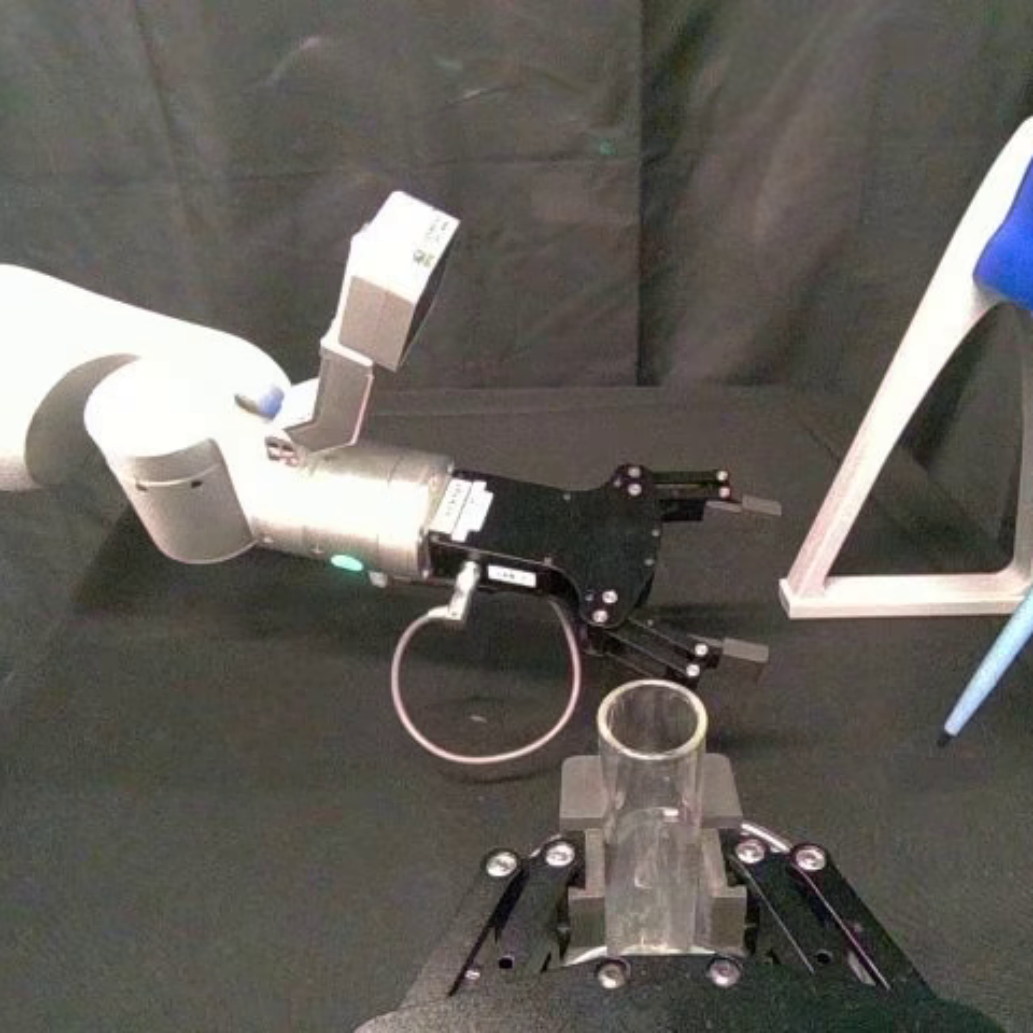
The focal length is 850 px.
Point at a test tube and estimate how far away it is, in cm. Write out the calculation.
Position in the image: (653, 722)
Edge pixels: (605, 818), (700, 818)
Size in pixels = 700 - 605 = 95 px
Physical size ≈ 1.6 cm
Distance from the camera = focal length × physical size / size in pixels = 850 × 1.6 / 95 = 14.3 cm
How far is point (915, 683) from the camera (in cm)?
46.5
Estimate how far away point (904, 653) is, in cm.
48.5
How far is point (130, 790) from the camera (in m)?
0.38
